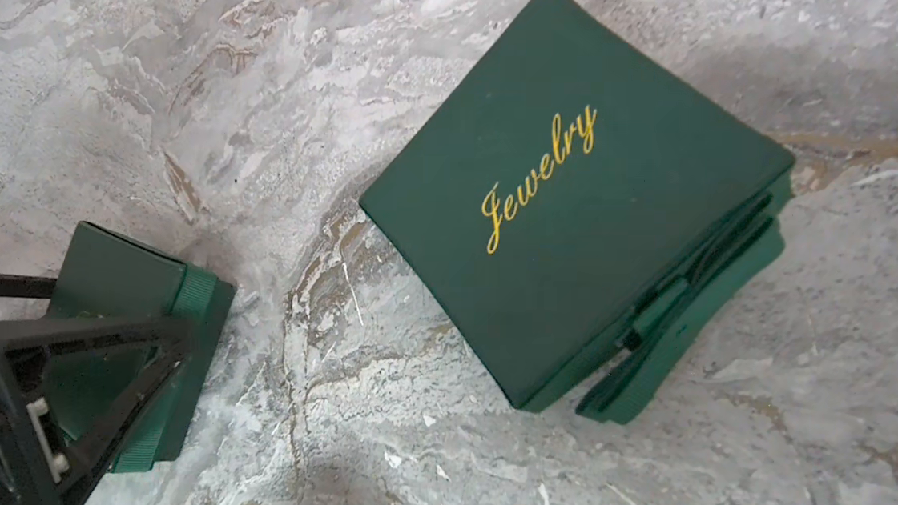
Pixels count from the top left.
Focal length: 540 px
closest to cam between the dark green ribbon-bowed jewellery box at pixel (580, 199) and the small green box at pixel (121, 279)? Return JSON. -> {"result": "dark green ribbon-bowed jewellery box"}
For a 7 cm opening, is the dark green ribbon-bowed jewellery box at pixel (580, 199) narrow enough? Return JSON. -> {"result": false}
